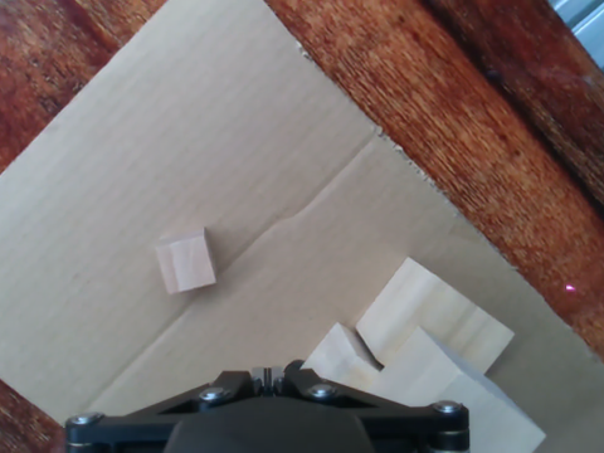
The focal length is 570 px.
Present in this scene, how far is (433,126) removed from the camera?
383 millimetres

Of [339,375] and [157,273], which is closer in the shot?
[339,375]

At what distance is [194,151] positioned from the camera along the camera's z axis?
35.7 centimetres

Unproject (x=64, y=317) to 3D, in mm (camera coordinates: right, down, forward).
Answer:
(-154, 59, 365)

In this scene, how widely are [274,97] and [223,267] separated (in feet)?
0.378

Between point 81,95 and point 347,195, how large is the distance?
7.06 inches

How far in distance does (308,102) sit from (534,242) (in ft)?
0.615

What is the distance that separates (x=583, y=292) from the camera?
0.420 m

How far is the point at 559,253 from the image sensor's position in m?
0.412

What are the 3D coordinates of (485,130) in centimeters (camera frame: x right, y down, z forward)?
(12.3, -6.5, 38.9)

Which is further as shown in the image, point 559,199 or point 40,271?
point 559,199

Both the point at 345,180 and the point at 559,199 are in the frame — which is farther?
the point at 559,199

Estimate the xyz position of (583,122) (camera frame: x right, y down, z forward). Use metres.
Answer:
(0.192, -0.071, 0.398)

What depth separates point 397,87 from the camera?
1.232 feet

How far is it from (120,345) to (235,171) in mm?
138

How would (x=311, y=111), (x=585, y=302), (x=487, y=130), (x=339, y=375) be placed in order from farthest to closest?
(x=585, y=302)
(x=487, y=130)
(x=311, y=111)
(x=339, y=375)

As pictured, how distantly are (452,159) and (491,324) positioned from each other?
114 millimetres

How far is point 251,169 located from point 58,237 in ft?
0.425

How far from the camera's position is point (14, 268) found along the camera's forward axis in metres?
0.355

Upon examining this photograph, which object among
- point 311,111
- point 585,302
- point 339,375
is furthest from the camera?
point 585,302

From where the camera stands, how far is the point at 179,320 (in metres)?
0.375

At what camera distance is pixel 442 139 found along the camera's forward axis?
386 millimetres

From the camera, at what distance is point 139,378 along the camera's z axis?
1.244 feet
